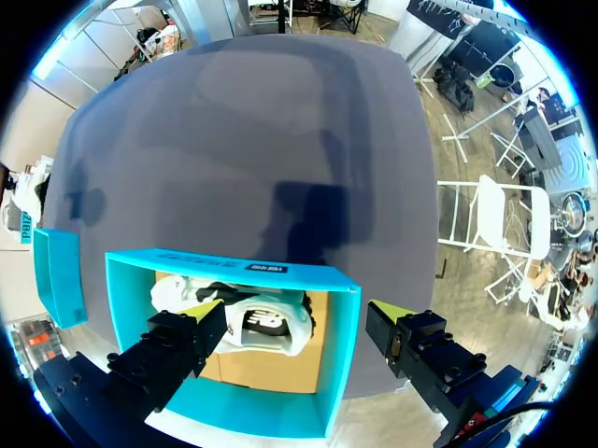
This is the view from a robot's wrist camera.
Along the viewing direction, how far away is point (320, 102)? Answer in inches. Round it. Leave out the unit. 14
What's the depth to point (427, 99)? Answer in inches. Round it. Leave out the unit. 46
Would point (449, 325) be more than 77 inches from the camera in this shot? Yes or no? No
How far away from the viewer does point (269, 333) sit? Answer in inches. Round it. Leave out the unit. 11
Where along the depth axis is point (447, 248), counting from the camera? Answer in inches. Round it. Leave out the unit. 44
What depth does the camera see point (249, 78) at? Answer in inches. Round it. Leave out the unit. 14
